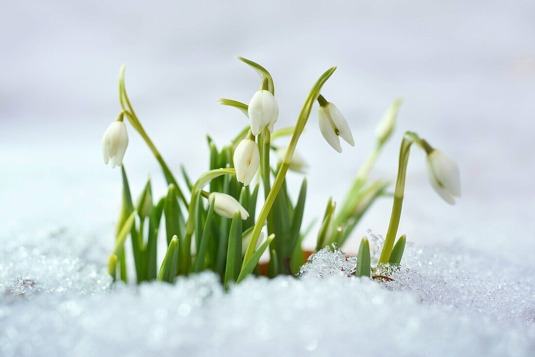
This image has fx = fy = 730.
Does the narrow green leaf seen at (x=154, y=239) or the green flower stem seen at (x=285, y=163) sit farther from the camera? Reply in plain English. Ranking the narrow green leaf seen at (x=154, y=239) and the green flower stem seen at (x=285, y=163) by depth, the farther comes out as the narrow green leaf.
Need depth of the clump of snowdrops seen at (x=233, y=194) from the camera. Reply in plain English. The distance from the camera to the clump of snowdrops seen at (x=233, y=194) is 13.1 inches.
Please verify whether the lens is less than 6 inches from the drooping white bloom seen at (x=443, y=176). no
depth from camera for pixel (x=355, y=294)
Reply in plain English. The estimated depth of pixel (x=355, y=294) from the camera is 10.4 inches.
